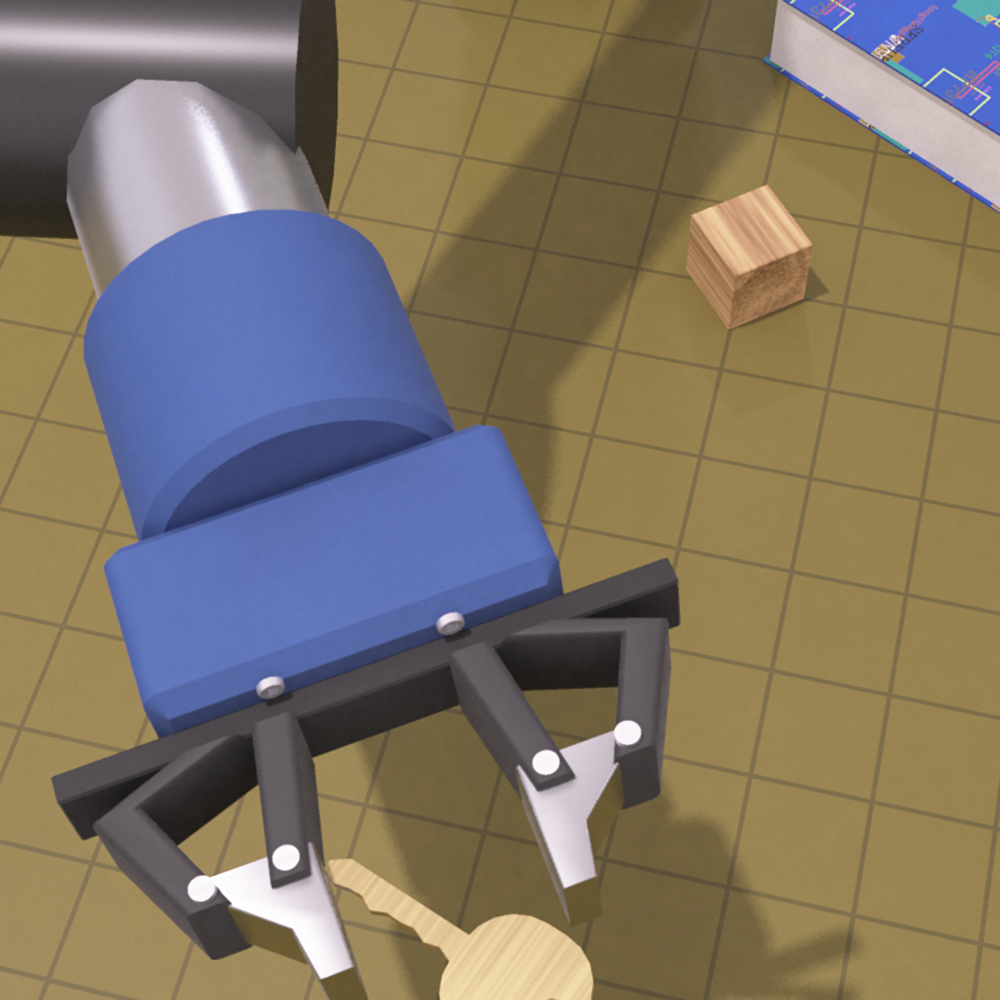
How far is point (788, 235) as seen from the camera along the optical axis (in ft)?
2.065

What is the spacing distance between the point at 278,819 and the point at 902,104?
1.320 ft

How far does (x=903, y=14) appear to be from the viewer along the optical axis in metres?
0.672

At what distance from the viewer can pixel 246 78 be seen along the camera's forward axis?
0.435m

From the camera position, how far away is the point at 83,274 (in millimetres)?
660

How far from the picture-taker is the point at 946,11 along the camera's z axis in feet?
2.208

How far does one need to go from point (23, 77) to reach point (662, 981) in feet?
0.896

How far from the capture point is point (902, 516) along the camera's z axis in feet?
1.989

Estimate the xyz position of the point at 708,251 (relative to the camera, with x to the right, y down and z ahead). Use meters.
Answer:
(0.064, -0.076, 0.634)

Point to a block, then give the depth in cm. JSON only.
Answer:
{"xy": [748, 256], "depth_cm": 62.5}

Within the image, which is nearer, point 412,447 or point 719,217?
point 412,447

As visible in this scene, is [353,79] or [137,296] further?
[353,79]

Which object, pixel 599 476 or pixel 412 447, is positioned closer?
pixel 412 447

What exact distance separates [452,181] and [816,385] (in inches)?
5.52

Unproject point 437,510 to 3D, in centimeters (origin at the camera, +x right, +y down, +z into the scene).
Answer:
(-1.2, 0.2, 38.0)

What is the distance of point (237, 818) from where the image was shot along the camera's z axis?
55.8cm

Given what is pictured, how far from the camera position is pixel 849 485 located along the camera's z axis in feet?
2.009

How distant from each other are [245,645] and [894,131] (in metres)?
0.388
